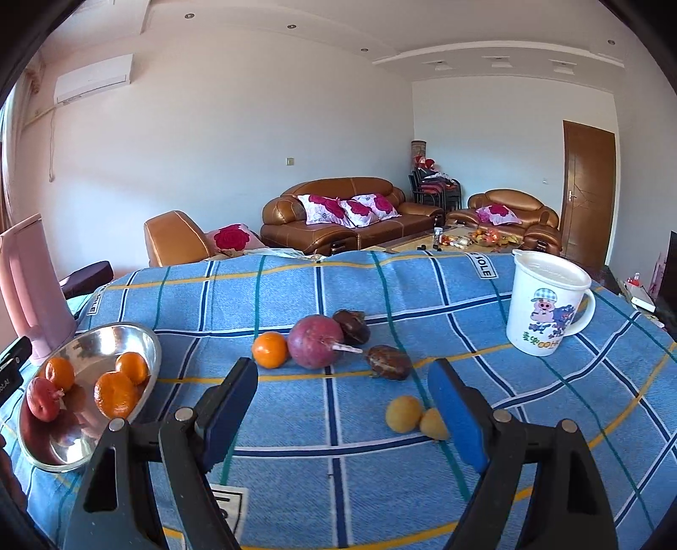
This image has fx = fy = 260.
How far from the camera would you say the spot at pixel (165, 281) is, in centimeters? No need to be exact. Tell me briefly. The distance from the camera to the spot at pixel (165, 281) is 32 centimeters.
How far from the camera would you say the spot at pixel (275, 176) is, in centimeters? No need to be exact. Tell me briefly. The distance from the camera to the spot at pixel (275, 176) is 255 centimeters.
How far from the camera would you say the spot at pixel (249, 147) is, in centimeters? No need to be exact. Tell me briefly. The distance from the camera to the spot at pixel (249, 147) is 225 centimeters.
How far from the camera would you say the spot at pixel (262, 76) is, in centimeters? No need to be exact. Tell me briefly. The distance from the camera to the spot at pixel (262, 76) is 199 centimeters.
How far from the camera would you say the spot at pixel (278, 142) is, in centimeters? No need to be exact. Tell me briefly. The distance from the camera to the spot at pixel (278, 142) is 244 centimeters.
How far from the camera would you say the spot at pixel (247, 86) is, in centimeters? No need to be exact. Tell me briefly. The distance from the camera to the spot at pixel (247, 86) is 195 centimeters.
